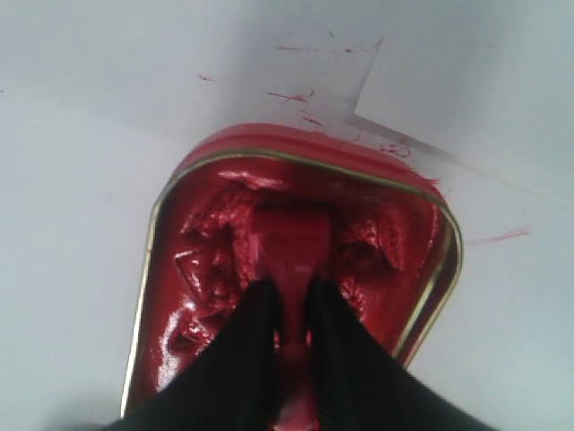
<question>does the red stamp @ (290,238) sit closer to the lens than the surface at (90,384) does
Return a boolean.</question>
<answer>True</answer>
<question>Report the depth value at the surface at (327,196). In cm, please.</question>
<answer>Approx. 12.6 cm.</answer>
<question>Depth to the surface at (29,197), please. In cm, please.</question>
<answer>Approx. 16.7 cm.</answer>
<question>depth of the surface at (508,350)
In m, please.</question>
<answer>Approx. 0.177 m.</answer>
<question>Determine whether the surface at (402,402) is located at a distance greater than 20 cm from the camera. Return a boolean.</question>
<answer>False</answer>
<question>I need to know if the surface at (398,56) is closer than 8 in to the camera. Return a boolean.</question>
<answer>True</answer>
